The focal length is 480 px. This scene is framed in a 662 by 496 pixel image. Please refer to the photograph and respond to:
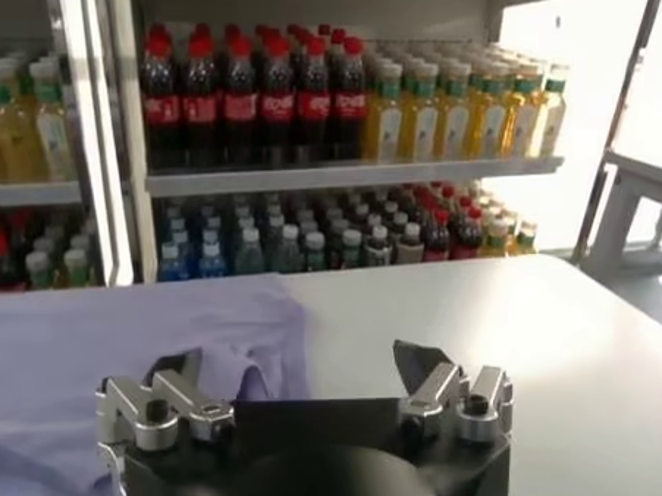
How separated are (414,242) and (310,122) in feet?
1.150

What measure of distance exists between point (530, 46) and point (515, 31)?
0.228ft

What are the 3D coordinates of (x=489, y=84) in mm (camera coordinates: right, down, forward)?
(316, -330, 998)

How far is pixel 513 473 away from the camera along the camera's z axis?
26.6 cm

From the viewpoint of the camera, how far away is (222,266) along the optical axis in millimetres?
971

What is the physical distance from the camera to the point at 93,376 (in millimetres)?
299

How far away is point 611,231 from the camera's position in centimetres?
97.8

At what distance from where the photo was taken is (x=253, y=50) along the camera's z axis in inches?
37.09

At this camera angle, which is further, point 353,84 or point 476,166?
point 476,166

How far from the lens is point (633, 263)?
2.275m

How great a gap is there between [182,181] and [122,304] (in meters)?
0.540

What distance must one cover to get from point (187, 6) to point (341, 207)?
1.934 ft

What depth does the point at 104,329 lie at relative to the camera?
343 millimetres

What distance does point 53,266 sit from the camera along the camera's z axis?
2.969 ft

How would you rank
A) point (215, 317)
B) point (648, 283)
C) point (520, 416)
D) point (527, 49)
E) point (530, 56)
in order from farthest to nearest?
1. point (648, 283)
2. point (527, 49)
3. point (530, 56)
4. point (215, 317)
5. point (520, 416)

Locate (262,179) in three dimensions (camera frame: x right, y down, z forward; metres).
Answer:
(-0.135, -0.132, 0.922)

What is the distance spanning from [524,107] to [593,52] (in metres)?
0.861

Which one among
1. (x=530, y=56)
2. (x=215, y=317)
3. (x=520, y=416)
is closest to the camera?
(x=520, y=416)

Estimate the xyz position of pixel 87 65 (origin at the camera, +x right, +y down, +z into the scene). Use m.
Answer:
(-0.360, -0.270, 0.677)

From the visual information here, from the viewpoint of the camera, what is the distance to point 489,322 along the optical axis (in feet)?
1.290

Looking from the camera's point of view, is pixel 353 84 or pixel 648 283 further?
pixel 648 283

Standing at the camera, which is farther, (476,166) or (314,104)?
(476,166)

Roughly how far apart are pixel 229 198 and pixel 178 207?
4.99 inches
